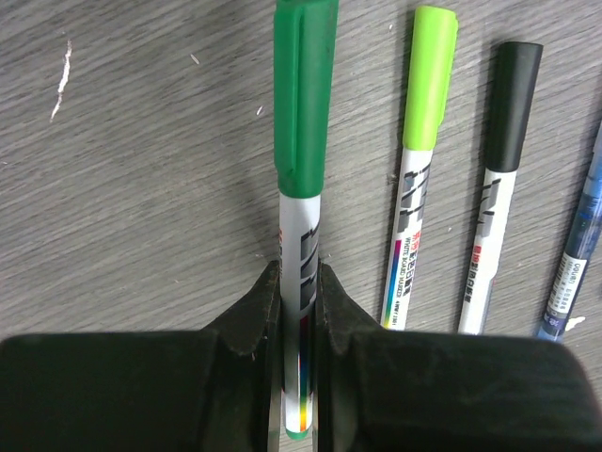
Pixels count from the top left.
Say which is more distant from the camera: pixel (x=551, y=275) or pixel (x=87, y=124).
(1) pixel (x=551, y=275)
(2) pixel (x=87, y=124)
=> (1)
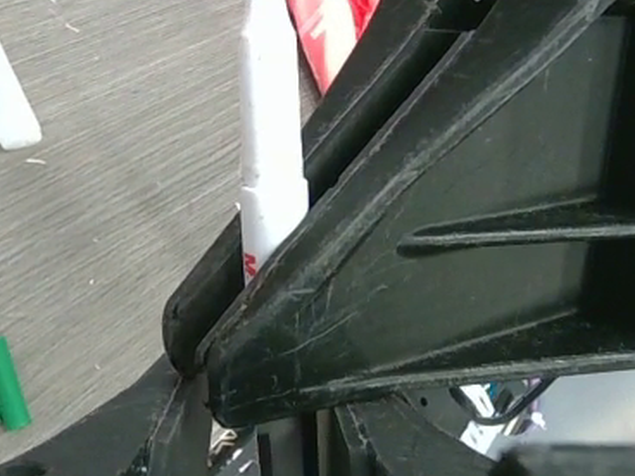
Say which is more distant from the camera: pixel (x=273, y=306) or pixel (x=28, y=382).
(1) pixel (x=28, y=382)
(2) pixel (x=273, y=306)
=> (1)
